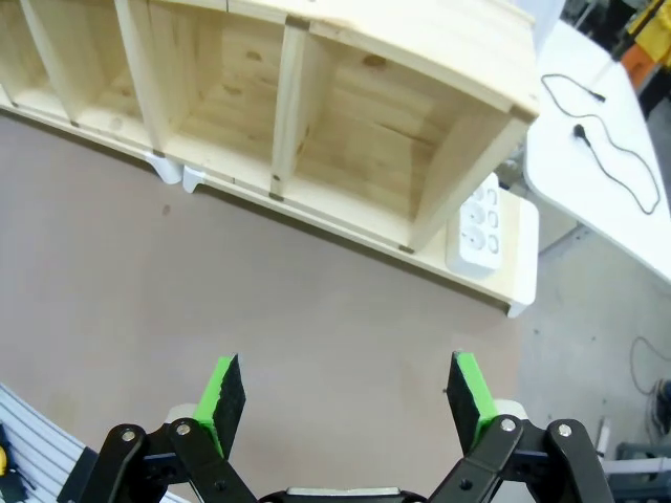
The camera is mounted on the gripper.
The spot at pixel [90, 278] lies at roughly 46.7 cm from the camera.
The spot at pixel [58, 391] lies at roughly 39.6 cm from the camera.
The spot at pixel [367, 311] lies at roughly 53.1 cm from the camera.
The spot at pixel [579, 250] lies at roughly 185.4 cm from the camera.
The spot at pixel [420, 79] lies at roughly 46.2 cm from the camera.
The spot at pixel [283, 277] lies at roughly 52.7 cm from the camera.
